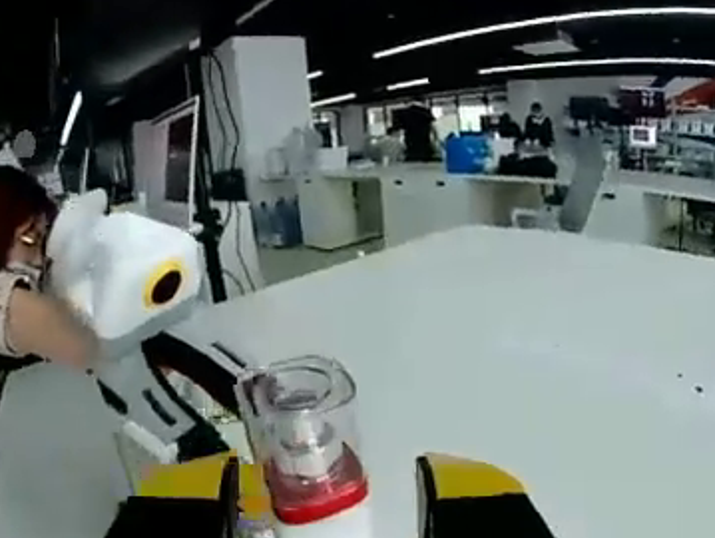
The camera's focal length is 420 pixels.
[request] Farther one, the point at [463, 212] or the point at [267, 146]?
[reply] The point at [267, 146] is further.
[request] Please report the distance between the lens and the point at [303, 38]. I need it in m.
[reply] That's 4.42 m.
[request] Are the camera and the point at [321, 449] separated by more than 0.06 m?
[reply] Yes.
[request] The point at [239, 118] or the point at [522, 154]: which one is farther away from the camera?
[reply] The point at [239, 118], I'd say.
